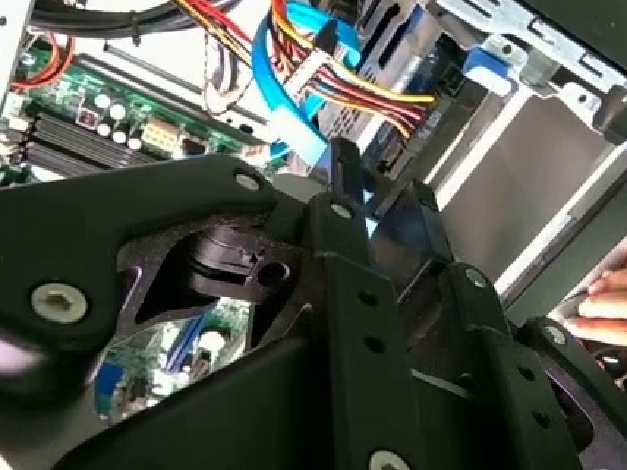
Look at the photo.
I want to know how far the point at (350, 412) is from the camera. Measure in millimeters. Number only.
69
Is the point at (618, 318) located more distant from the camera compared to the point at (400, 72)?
Yes
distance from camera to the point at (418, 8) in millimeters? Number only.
228
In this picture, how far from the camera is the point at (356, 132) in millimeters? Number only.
224
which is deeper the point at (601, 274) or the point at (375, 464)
point at (601, 274)
